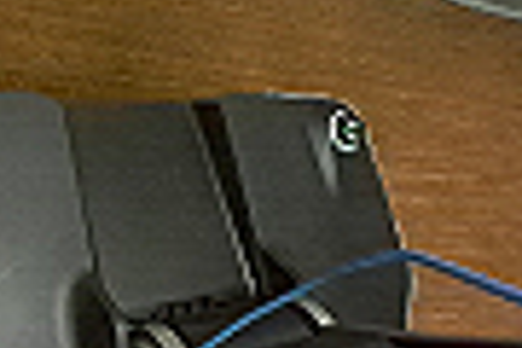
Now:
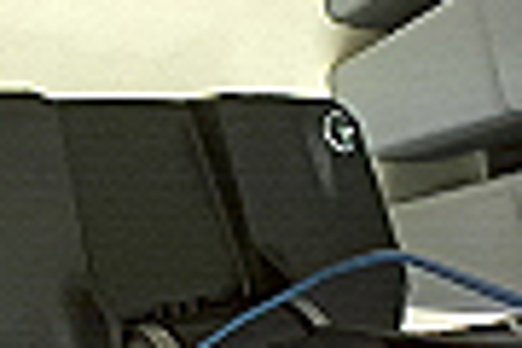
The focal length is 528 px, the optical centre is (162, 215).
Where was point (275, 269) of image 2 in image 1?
[280, 269]
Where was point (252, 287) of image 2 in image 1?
[257, 286]
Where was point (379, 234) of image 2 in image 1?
[385, 234]
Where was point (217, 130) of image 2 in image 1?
[223, 131]
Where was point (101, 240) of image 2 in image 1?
[107, 240]
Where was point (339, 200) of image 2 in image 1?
[344, 200]
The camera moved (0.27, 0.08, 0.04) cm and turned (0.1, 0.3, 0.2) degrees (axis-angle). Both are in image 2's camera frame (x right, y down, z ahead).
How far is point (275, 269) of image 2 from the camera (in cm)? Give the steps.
Same point in image 1: (280, 269)
Lens distortion: small
Corrected for the turn = (280, 269) rotated by (-0.1, -0.3, -0.2) degrees = (277, 269)
Disparity in x = 277 - 275 = 2 px, too small to triangulate
Depth by eye ≈ 57.7 cm
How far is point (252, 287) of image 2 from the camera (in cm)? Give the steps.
Same point in image 1: (257, 286)
Lens distortion: small
Corrected for the turn = (257, 286) rotated by (-0.1, -0.3, -0.2) degrees = (254, 287)
Disparity in x = 254 - 252 = 2 px, too small to triangulate
Depth by eye ≈ 57.8 cm
